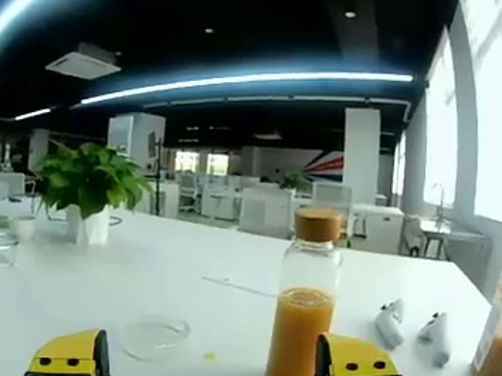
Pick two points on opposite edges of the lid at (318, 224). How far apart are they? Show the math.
Physical span ≈ 4.8 cm
Edge pixels: (295, 224), (341, 224)
Apparent span = 341 - 295 = 46 px
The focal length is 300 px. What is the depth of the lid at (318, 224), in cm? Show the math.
Depth = focal length · physical span / apparent span = 300 · 4.8 / 46 = 31.3 cm
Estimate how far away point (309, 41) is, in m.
3.195
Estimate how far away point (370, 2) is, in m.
2.151
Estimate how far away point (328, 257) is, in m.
0.285
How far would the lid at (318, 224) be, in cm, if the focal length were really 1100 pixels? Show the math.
Depth = focal length · physical span / apparent span = 1100 · 4.8 / 46 = 114.8 cm
